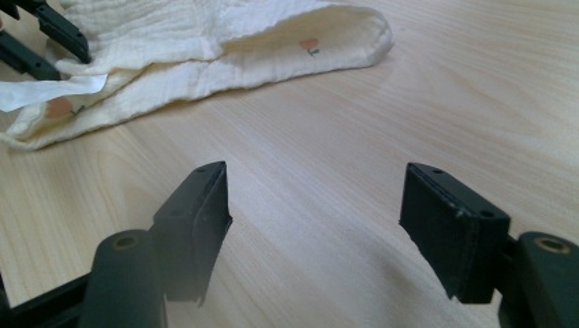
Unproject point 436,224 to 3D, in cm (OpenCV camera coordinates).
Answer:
(4.0, 1.6, 7.9)

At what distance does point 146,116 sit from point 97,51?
0.310 feet

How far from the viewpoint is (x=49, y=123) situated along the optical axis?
0.201 metres

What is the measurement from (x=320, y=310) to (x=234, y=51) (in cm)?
18.6

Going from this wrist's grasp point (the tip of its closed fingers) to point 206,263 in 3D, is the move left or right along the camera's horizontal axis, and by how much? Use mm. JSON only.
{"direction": "left", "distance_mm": 30}

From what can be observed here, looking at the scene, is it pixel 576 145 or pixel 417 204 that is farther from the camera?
pixel 576 145

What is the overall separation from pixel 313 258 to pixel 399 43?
0.159 meters

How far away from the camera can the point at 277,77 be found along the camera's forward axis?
202mm

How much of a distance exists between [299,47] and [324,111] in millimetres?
66

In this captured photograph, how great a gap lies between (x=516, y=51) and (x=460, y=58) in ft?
0.106

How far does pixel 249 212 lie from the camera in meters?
0.149

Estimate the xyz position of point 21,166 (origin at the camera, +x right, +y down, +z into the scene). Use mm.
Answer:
(-177, 1, 195)

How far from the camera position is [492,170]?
0.140 m

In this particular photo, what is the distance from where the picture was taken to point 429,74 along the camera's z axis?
18.2 centimetres

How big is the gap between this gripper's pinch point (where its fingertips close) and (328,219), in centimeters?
3.4

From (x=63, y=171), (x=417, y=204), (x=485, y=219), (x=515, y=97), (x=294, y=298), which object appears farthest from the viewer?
(x=63, y=171)

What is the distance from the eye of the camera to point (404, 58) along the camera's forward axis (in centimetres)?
19.3

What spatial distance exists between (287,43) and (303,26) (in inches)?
0.65

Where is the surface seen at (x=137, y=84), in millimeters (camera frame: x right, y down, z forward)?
(-114, -61, 223)

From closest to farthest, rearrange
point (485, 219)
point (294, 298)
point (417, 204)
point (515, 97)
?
point (485, 219)
point (417, 204)
point (294, 298)
point (515, 97)

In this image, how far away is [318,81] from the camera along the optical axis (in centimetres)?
19.4

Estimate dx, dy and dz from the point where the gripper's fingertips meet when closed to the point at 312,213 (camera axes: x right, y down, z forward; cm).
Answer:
(0.2, 1.5, 3.0)

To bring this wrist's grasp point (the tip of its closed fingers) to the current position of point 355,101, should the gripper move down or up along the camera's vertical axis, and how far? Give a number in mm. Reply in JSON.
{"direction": "up", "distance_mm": 46}

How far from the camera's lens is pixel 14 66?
20.5 centimetres

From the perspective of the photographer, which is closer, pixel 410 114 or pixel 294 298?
pixel 294 298

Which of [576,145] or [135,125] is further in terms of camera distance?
[135,125]

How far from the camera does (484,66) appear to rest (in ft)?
0.586
